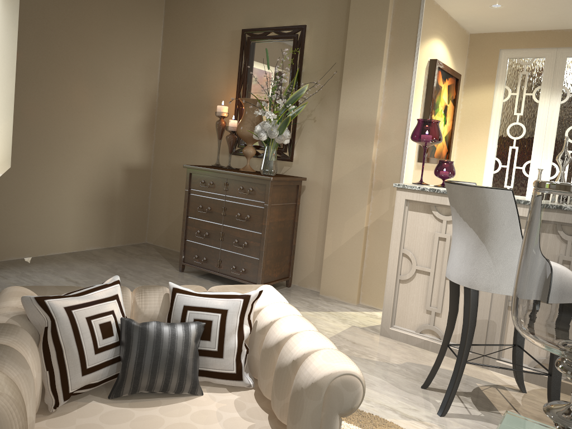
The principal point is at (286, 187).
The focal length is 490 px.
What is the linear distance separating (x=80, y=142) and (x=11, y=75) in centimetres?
69

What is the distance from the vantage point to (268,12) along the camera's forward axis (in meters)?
3.79

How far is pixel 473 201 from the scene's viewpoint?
1.92 meters

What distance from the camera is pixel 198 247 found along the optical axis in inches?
143

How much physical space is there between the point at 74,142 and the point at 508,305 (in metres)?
3.27

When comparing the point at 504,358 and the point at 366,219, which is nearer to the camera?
the point at 504,358

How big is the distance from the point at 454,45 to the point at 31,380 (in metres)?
3.55

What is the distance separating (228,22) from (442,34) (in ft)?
5.51

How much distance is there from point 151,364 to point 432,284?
1.84m

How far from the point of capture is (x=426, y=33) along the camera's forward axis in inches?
127

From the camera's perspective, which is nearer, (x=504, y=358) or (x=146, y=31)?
(x=504, y=358)

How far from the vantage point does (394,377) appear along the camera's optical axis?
7.54 feet

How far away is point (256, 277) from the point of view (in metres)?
3.33

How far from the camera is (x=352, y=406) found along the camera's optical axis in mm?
1090

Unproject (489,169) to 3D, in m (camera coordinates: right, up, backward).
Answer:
(1.61, 0.15, -3.93)

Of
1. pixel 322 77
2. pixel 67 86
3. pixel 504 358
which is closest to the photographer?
pixel 504 358

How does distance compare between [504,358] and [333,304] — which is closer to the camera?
[504,358]

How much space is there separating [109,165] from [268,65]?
5.74ft

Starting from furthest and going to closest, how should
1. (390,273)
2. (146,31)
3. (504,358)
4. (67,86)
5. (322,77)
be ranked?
(146,31)
(67,86)
(322,77)
(390,273)
(504,358)

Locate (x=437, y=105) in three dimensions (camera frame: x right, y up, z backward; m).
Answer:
(1.06, 0.57, -3.44)

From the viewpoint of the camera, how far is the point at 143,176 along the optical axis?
450 cm

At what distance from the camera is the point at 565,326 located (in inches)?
31.1

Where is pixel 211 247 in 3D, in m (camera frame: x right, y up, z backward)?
(-0.53, -0.43, -3.56)
